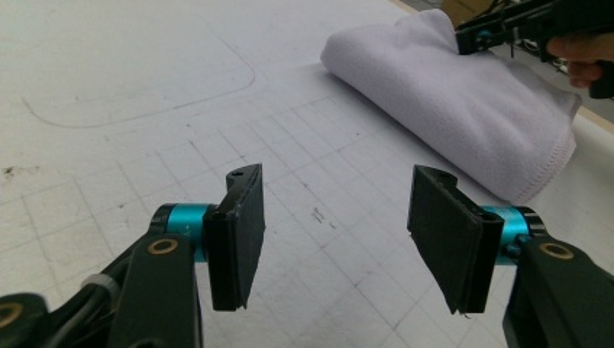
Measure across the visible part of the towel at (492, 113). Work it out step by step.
Physical size ≈ 17.7 cm
Edges: (373, 24), (564, 166)
Size in the image = √((564 - 373)² + (166 - 24)²) = 238 px
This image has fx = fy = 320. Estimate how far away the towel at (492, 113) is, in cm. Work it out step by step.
Distance from the camera = focal length × physical size / size in the image = 320 × 17.7 / 238 = 23.8 cm
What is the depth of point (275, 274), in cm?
14.2
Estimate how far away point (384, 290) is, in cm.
15.1
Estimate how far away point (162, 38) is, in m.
0.251
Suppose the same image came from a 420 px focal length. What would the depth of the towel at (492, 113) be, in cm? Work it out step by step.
Distance from the camera = focal length × physical size / size in the image = 420 × 17.7 / 238 = 31.2 cm
